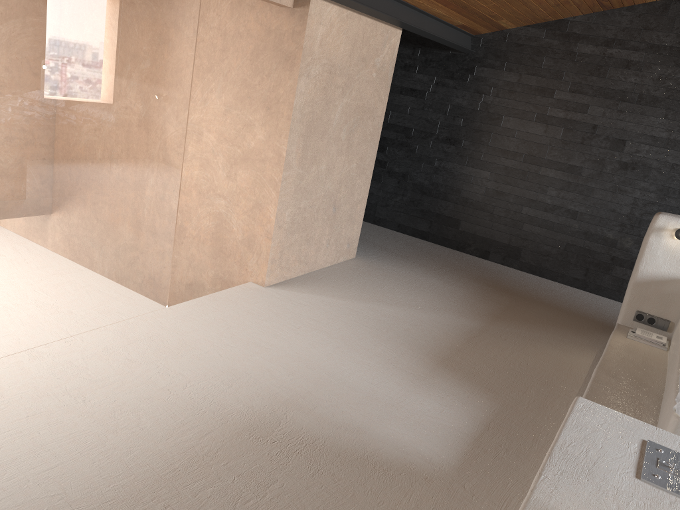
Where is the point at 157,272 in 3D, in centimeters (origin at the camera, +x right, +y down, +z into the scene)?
(-114, 12, 369)

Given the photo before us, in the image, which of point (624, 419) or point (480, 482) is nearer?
point (624, 419)

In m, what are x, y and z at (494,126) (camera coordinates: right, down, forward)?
(1.65, -1.36, 6.28)

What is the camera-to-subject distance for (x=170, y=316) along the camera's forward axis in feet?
12.3

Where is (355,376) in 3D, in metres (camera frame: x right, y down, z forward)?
(0.09, 0.72, 3.44)

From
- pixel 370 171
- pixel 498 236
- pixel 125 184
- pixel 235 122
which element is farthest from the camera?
pixel 498 236

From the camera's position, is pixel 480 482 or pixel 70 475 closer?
pixel 70 475

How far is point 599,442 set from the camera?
2.10 meters

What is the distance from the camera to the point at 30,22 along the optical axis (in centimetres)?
256

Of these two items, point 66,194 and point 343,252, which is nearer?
point 66,194

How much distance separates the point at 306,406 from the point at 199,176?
2362 millimetres

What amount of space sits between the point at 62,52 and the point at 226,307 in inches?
75.2

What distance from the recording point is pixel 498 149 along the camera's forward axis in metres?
6.31

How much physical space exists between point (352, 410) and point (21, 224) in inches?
74.0

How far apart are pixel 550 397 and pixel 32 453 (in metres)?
2.86

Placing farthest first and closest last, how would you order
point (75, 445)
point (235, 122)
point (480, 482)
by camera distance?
1. point (235, 122)
2. point (480, 482)
3. point (75, 445)

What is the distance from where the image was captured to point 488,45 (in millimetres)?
6177

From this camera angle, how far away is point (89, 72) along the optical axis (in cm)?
287

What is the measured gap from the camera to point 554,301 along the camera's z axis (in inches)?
220

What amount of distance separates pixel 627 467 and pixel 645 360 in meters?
2.29

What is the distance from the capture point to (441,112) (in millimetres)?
6540

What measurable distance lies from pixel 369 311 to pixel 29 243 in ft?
7.89

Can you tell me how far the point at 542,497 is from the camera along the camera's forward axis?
1742 millimetres
